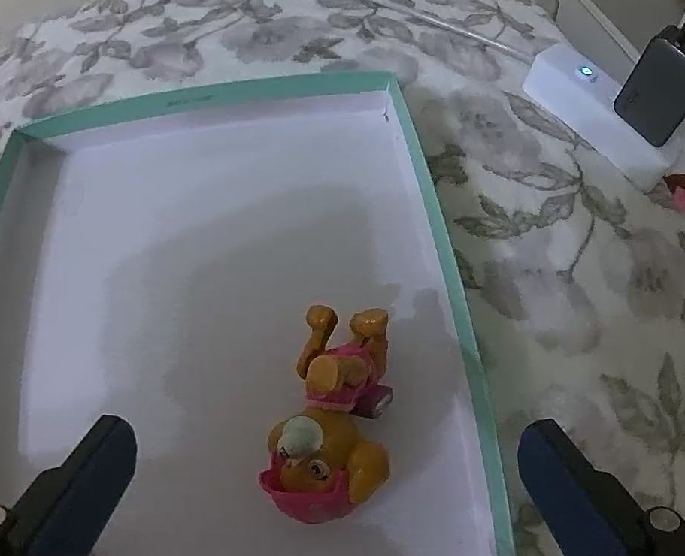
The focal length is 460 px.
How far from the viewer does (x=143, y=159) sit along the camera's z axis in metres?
0.242

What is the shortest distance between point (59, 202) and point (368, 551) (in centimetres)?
24.0

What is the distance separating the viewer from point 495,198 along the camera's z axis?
0.242 meters

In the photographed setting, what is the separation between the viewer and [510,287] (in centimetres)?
21.8

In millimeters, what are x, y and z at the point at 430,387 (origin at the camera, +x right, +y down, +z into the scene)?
(37, 46, 190)

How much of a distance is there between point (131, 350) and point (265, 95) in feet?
0.505

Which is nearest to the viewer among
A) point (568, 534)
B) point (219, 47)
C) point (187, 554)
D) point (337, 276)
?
point (568, 534)

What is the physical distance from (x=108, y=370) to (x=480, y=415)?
160mm

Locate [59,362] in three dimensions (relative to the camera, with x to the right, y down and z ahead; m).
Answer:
(-0.133, 0.040, 0.187)

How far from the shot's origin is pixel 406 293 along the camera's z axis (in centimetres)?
21.0

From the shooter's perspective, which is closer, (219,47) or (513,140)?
(513,140)

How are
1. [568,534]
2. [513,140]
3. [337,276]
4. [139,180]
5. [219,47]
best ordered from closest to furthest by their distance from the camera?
1. [568,534]
2. [337,276]
3. [139,180]
4. [513,140]
5. [219,47]

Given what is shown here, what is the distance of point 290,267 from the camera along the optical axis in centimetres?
21.4

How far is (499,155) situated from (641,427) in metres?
0.172

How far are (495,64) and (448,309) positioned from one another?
0.206 metres

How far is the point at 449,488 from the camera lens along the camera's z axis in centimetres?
17.1

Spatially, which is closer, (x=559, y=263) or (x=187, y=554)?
(x=187, y=554)

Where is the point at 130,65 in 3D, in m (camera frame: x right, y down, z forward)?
(-0.153, -0.156, 0.288)

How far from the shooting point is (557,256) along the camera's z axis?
0.745 ft

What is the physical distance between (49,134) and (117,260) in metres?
0.103

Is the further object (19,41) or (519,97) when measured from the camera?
(19,41)

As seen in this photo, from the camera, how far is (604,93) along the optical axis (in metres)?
0.254

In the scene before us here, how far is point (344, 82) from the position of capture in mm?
244
